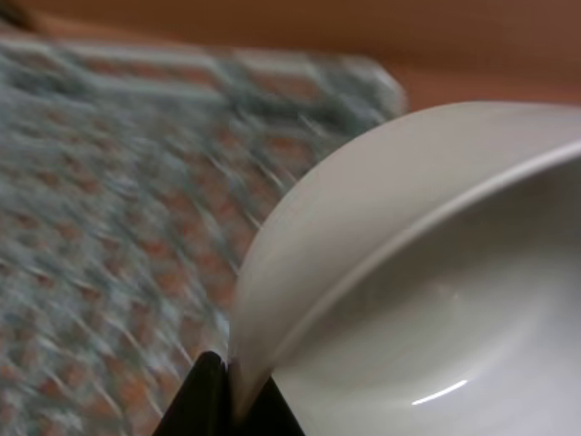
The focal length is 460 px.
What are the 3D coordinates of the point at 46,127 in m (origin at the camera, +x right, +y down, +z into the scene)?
(-0.267, -0.099, 0.475)

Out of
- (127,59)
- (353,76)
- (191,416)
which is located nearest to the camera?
(191,416)

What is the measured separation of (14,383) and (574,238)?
0.43 m

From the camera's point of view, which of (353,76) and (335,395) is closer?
(335,395)

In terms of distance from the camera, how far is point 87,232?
43.7cm

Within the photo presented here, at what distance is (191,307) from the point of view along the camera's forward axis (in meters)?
0.40

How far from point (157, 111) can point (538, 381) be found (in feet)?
1.40

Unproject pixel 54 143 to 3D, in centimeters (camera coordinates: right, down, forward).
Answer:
(-25.3, -8.1, 46.8)

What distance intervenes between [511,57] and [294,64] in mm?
230

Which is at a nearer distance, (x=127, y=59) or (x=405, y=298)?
(x=405, y=298)

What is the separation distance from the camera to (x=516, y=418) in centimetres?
13.2

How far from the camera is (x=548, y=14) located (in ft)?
1.43

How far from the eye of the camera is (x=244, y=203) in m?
0.44

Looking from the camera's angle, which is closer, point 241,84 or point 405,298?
point 405,298

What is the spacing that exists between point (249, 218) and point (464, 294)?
31.1 centimetres

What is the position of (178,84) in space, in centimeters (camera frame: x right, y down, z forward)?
(-11.5, -13.6, 46.0)

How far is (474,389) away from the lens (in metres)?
0.14

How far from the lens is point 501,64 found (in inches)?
19.61

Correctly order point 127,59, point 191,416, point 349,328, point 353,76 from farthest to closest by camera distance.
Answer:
1. point 127,59
2. point 353,76
3. point 349,328
4. point 191,416

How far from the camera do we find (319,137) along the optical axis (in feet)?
1.44

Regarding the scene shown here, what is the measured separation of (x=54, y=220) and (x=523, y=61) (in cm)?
49.6

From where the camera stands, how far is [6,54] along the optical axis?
0.48m
